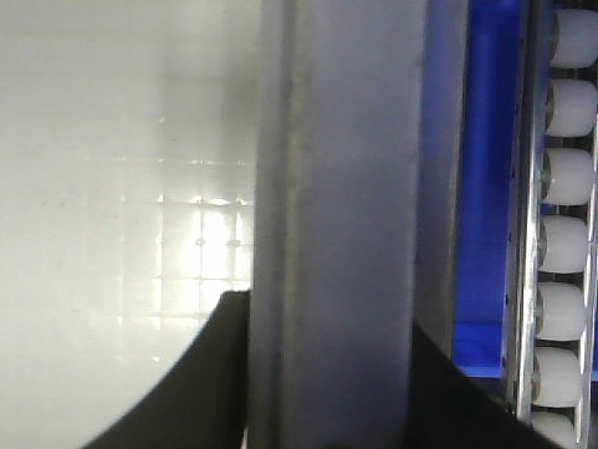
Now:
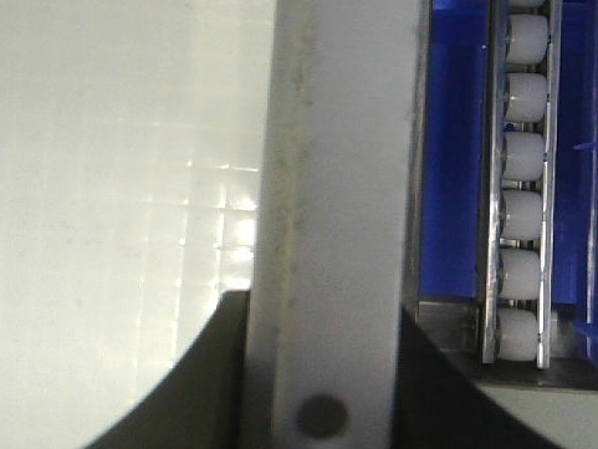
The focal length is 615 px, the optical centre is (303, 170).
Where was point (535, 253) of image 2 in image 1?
[574, 354]
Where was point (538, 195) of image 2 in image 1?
[580, 293]
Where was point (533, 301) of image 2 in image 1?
[571, 408]
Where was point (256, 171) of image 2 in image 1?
hidden
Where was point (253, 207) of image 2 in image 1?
hidden
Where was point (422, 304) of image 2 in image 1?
hidden
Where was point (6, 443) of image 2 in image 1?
out of view
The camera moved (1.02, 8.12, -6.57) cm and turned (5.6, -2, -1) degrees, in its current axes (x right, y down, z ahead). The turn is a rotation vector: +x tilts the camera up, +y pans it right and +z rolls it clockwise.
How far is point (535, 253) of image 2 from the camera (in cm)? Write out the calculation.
Match in image 1: (574, 354)
Lens distortion: small
With the camera's turn undone = (574, 354) rotated by (-5.6, 2, 1) degrees = (606, 431)
Disparity in y = 431 - 253 = 178 px
Pixels from centre = 431 - 170 = 261 px
Depth = (focal length · move down - pixels from centre · move ahead) / disparity = (615 · 8.12 - 261 · (-6.57)) / 178 = (4993.8 - (-1714.77)) / 178 = 6708.57 / 178 = 37.7 cm
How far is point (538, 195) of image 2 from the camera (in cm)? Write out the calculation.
Match in image 1: (580, 293)
Lens distortion: small
With the camera's turn undone = (580, 293) rotated by (-5.6, 2, 1) degrees = (611, 365)
Disparity in y = 365 - 195 = 170 px
Pixels from centre = 365 - 170 = 195 px
Depth = (focal length · move down - pixels from centre · move ahead) / disparity = (615 · 8.12 - 195 · (-6.57)) / 170 = (4993.8 - (-1281.15)) / 170 = 6274.95 / 170 = 36.9 cm
